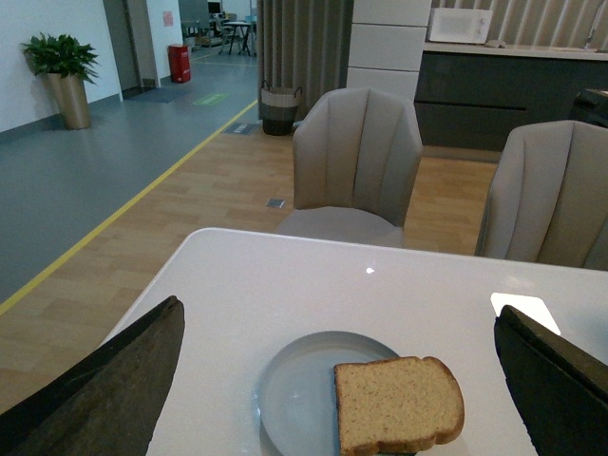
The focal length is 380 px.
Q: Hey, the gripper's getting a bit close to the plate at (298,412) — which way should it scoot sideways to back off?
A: Right
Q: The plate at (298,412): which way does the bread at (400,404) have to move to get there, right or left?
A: Left
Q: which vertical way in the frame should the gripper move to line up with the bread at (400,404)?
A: Down
